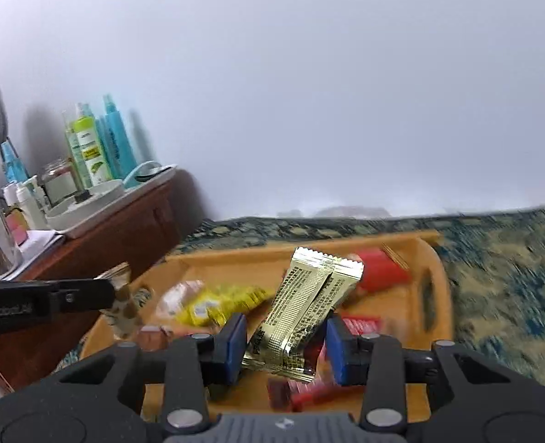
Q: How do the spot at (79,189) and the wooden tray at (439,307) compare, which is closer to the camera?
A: wooden tray at (439,307)
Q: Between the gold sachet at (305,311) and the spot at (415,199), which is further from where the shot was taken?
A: spot at (415,199)
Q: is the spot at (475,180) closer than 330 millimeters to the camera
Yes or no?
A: No.
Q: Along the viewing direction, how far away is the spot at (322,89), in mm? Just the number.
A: 529
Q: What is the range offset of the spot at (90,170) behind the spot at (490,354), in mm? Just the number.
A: 417
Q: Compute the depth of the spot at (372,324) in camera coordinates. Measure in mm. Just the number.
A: 269
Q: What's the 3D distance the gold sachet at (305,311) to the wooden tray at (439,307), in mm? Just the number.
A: 150
